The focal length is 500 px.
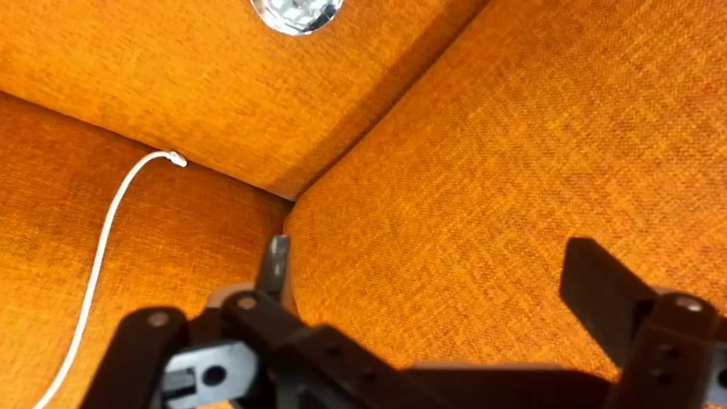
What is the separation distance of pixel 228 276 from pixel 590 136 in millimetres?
285

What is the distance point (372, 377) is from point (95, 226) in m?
0.33

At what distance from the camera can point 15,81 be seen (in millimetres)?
344

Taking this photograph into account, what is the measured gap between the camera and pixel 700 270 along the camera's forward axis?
0.22 metres

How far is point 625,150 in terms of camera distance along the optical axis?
25.1cm

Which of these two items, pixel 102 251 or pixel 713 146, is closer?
pixel 713 146

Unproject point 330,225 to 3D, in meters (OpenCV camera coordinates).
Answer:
(-0.027, 0.017, 0.405)

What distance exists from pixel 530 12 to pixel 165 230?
30.4 cm

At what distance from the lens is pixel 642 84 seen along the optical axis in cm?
25.2

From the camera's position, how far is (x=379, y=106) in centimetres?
41.1

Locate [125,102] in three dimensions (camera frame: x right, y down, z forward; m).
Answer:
(-0.180, -0.077, 0.369)

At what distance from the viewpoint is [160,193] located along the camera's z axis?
0.40 metres

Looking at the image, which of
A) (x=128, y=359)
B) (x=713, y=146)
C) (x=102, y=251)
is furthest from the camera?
(x=102, y=251)

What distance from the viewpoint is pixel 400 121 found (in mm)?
374

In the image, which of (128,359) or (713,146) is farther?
(713,146)

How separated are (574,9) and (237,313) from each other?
26.6cm

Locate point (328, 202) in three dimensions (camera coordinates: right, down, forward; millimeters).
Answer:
(-30, -2, 417)

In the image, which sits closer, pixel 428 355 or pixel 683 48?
pixel 683 48

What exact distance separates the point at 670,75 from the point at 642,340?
0.19 meters

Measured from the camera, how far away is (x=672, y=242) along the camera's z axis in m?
0.23

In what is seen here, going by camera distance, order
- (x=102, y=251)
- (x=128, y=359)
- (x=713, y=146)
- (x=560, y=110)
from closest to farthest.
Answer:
(x=128, y=359) → (x=713, y=146) → (x=560, y=110) → (x=102, y=251)

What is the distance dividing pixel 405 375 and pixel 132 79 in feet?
1.12

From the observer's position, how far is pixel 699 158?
9.03 inches
